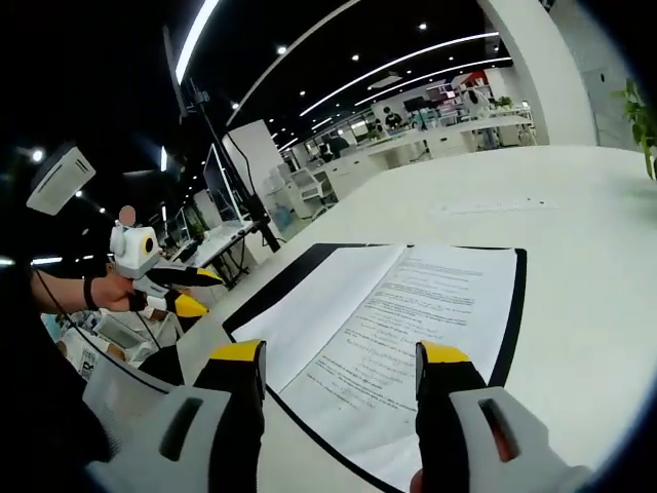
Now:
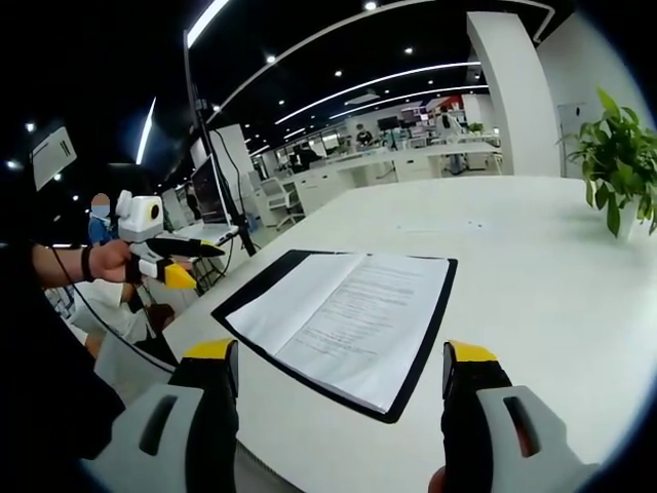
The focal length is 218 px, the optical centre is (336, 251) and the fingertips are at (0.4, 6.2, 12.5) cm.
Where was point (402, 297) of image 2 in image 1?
[459, 311]
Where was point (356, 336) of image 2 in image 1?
[390, 377]
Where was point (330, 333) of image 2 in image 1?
[352, 368]
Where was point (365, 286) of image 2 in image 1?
[406, 294]
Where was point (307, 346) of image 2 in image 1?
[320, 387]
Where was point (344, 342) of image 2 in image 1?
[372, 385]
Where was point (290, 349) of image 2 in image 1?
[296, 389]
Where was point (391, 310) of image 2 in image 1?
[443, 334]
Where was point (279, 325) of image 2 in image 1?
[292, 346]
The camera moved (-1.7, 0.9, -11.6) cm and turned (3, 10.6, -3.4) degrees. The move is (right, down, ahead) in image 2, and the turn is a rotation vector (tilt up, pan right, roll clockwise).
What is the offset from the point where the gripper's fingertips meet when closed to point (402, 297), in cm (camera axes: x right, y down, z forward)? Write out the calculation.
In image 1: (459, 311)
Lens distortion: too large to triangulate
Depth ≈ 33.4 cm
Right of the camera ≈ 10.6 cm
Down from the camera ≈ 7.4 cm
From the fingertips = (right, down, depth) - fingertips = (10.6, 7.4, 33.4) - (0.4, 6.2, 12.5) = (10.2, 1.2, 20.9) cm
Between the fingers? no
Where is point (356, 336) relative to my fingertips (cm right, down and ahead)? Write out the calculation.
In image 1: (390, 377)
Lens distortion: too large to triangulate
Depth ≈ 28.9 cm
Right of the camera ≈ 2.8 cm
Down from the camera ≈ 12.0 cm
From the fingertips = (right, down, depth) - fingertips = (2.8, 12.0, 28.9) - (0.4, 6.2, 12.5) = (2.4, 5.8, 16.4) cm
Between the fingers? no
